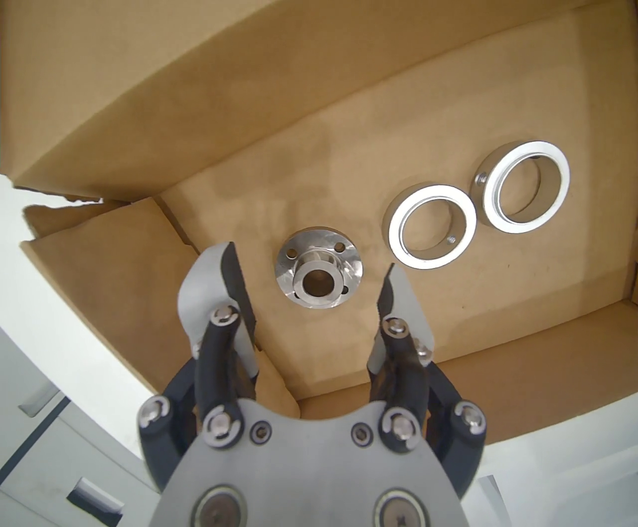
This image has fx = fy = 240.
1. in the picture how much farther away point x=270, y=43 is than the grey plate near x=308, y=479
2.1 centimeters
2. Give an estimate of the distance between point x=506, y=403 and the grey plate near x=308, y=479.
17.3 centimeters
3. Which is closer to where the photo was taken from, point x=398, y=128 or point x=178, y=29?
Point x=178, y=29
4. What's the as-the-crow-flies distance from point x=398, y=128 to point x=270, y=43?
8.0 centimeters
5. Point x=390, y=445 is how far from the camera?
5.5 centimeters
